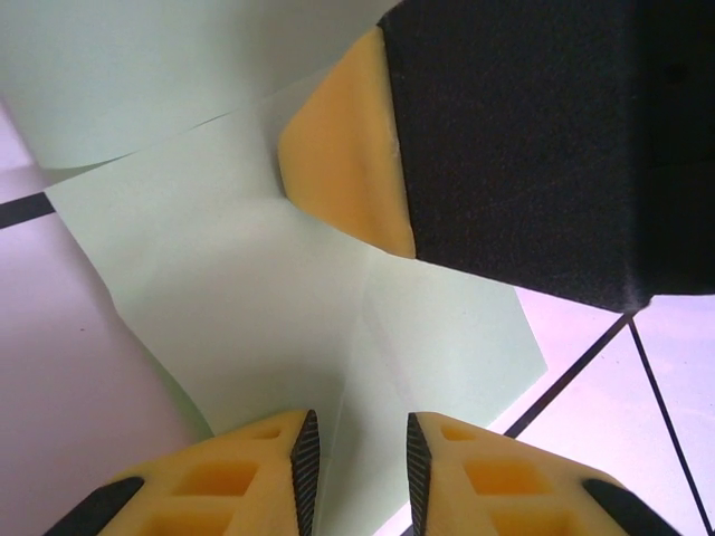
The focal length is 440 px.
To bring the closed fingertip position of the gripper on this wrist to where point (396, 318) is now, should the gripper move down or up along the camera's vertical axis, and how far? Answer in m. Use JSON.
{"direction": "up", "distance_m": 0.022}

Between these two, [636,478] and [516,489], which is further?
[636,478]

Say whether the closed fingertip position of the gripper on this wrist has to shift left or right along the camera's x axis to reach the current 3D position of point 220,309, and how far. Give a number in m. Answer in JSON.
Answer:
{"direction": "left", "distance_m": 0.029}

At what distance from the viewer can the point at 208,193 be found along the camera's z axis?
92 mm

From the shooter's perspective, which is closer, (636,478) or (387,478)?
(387,478)

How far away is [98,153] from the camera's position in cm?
8.3

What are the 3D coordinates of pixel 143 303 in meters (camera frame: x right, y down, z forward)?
(-0.040, 0.006, 0.084)

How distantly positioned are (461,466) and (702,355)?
7.06 inches

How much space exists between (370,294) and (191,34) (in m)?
0.070

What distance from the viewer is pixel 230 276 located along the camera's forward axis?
3.65 inches

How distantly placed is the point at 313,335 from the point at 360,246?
0.025 meters

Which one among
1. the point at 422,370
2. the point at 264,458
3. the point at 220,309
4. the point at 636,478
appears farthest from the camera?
the point at 636,478

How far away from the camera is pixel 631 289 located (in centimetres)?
6.2

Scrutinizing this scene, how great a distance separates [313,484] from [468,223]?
0.210ft

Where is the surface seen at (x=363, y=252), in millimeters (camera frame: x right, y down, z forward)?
(2, -4, 110)

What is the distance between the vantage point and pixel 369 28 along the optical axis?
117 millimetres

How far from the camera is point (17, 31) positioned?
0.257 ft

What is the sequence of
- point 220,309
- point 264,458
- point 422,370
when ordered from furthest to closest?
point 422,370
point 220,309
point 264,458

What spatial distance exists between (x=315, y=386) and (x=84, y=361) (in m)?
0.046

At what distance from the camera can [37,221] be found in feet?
0.252

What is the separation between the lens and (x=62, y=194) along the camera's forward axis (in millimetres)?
79

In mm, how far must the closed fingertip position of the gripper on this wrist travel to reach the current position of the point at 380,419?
14

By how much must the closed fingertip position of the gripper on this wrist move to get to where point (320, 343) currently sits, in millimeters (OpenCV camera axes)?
(-9, -18, 7)

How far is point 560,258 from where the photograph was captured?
63mm

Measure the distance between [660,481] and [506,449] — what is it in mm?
136

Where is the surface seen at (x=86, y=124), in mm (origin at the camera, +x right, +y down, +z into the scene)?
(-50, -27, 82)

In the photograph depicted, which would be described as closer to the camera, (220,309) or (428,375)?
(220,309)
